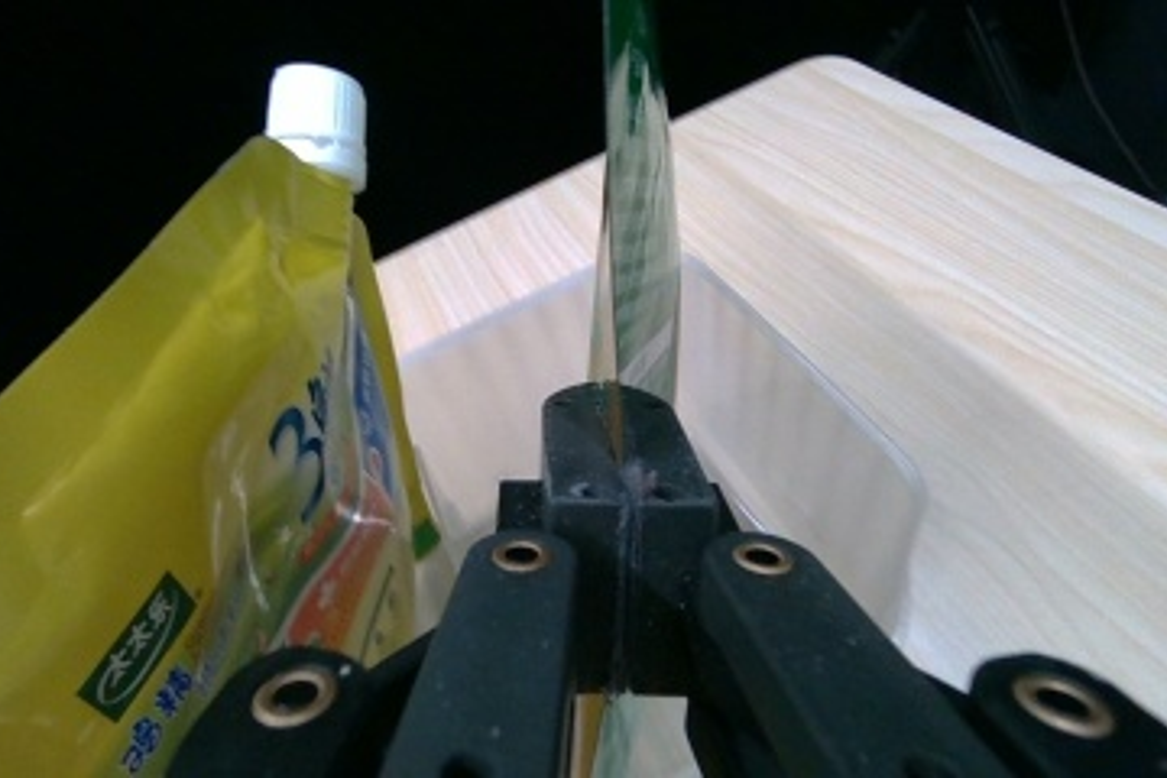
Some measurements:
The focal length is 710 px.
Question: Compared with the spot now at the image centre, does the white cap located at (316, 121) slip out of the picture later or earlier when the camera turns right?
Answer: Earlier.

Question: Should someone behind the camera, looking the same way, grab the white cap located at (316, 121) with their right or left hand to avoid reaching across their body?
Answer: Left.

